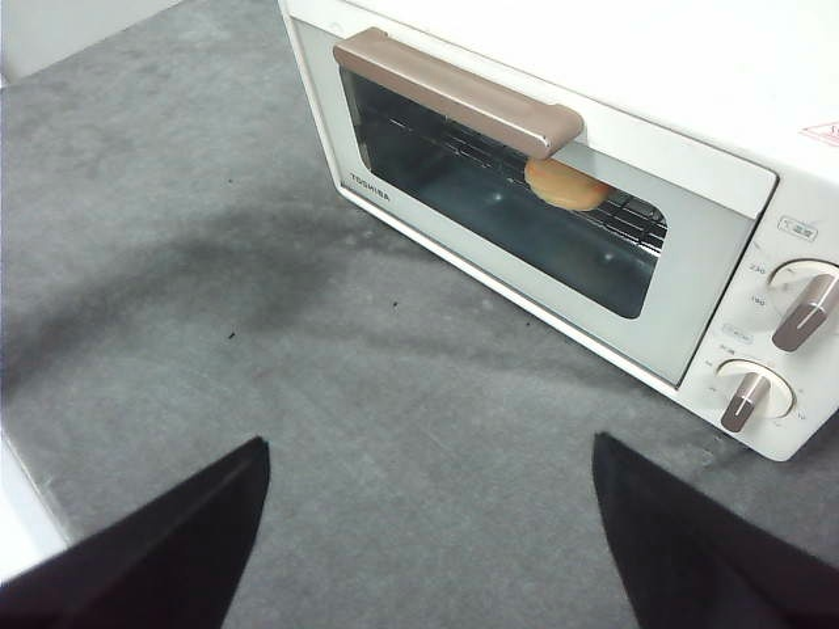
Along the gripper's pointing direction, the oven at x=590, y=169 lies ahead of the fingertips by 17.7 cm.
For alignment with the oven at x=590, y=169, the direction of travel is right.
